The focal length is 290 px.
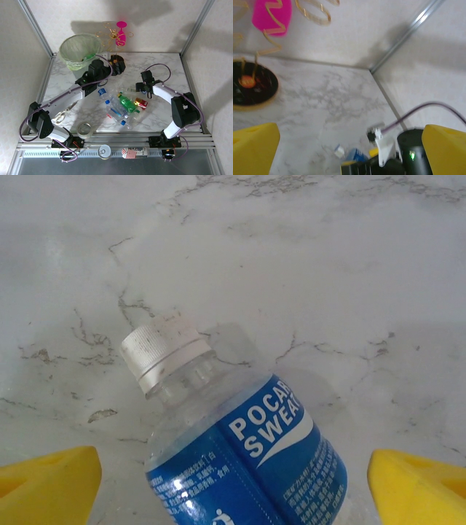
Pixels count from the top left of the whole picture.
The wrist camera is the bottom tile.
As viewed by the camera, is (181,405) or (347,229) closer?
(181,405)

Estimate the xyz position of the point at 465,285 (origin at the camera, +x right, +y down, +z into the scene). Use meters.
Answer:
(0.131, -0.038, 0.160)

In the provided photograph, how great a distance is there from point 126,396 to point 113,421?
14 mm

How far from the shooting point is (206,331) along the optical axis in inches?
5.88

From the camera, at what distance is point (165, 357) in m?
0.100

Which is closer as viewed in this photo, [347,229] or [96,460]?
[96,460]

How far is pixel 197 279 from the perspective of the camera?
0.498ft

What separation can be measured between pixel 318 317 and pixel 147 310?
0.297 ft

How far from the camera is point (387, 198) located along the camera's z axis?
162mm

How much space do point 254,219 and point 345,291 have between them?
0.063 m

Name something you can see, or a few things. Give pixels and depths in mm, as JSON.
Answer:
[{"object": "Pocari Sweat bottle", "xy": [248, 466], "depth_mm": 81}]

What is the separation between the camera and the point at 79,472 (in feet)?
0.269

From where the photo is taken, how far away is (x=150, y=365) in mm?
101

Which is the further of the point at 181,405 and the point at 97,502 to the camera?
the point at 97,502

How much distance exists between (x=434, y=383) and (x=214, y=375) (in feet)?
0.410

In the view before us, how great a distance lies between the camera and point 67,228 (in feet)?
0.494

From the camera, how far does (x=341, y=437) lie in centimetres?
14.8

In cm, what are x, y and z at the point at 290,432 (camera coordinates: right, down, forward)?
(1.8, 2.5, 9.0)
